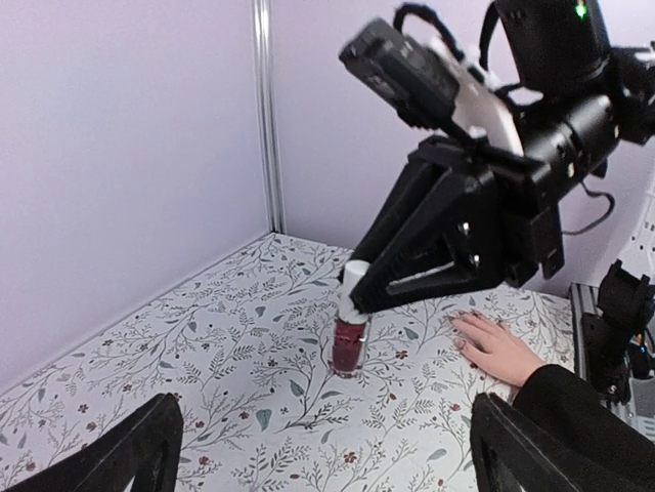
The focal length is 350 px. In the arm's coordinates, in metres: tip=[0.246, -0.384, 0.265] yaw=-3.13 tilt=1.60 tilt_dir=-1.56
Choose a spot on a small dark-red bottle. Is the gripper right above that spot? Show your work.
Small dark-red bottle: at (349, 347)
Where the gripper would land: below the picture
Offset right in the picture ~ 0.013 m
Offset up in the picture ~ 0.077 m
Picture right, in the arm's axes = (cos(yaw), sin(yaw)) = (cos(-3.13), sin(-3.13)) = (-1.000, -0.012)
Picture up, in the arm's axes = (-sin(yaw), cos(yaw)) = (0.012, -1.000)
Move = offset right * picture right + offset up * picture up = 0.013 * (-1.000, -0.012) + 0.077 * (0.012, -1.000) = (-0.012, -0.077) m
New position = tip + move = (0.246, -0.384) + (-0.012, -0.077) = (0.234, -0.461) m
Length of the move = sqrt((-0.012)**2 + (-0.077)**2) = 0.078 m
Lined up (within 0.02 m)? 0.078 >= 0.02, so no
